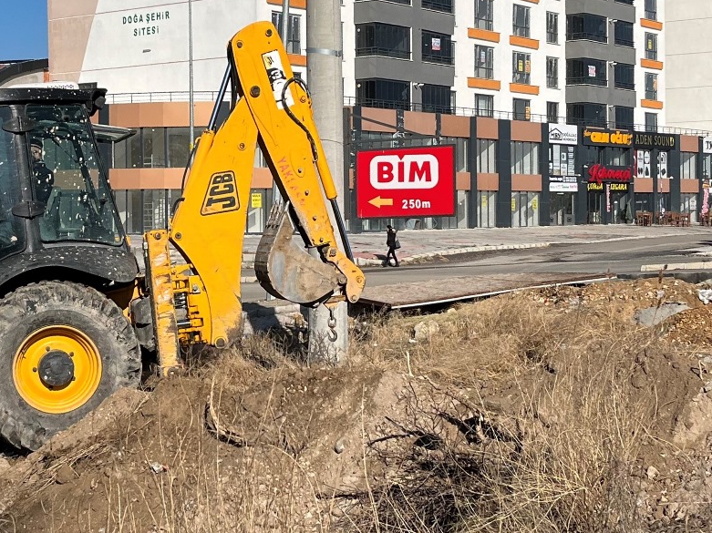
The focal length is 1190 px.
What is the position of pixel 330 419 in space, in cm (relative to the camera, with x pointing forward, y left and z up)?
(782, 17, -99)

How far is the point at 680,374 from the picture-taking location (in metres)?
8.31

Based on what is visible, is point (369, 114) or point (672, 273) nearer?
point (672, 273)

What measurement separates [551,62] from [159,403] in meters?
66.0

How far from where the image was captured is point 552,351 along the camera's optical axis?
9.40 m

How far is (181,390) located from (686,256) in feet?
88.1

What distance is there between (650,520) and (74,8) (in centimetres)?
5609

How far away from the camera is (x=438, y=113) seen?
60663 mm

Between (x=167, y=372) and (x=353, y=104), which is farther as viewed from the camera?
(x=353, y=104)

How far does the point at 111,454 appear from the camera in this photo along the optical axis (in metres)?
7.74

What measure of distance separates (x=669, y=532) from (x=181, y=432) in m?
3.40

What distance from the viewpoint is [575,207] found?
72699 millimetres

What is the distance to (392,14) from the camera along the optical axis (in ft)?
191

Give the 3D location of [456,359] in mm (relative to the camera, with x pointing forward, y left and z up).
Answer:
(9942, -810, -754)

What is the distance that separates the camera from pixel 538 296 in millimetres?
13687

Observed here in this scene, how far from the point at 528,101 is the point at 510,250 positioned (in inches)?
1147

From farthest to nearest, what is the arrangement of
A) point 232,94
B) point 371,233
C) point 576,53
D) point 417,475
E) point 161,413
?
point 576,53
point 371,233
point 232,94
point 161,413
point 417,475

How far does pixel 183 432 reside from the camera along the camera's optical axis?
26.2 ft

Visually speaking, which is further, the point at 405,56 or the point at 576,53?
the point at 576,53

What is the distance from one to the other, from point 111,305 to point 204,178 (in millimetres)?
1473

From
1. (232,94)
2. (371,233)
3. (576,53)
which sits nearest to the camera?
(232,94)

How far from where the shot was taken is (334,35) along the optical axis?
10866 millimetres

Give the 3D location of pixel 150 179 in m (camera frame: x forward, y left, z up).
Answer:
(52.65, 9.15, 3.90)
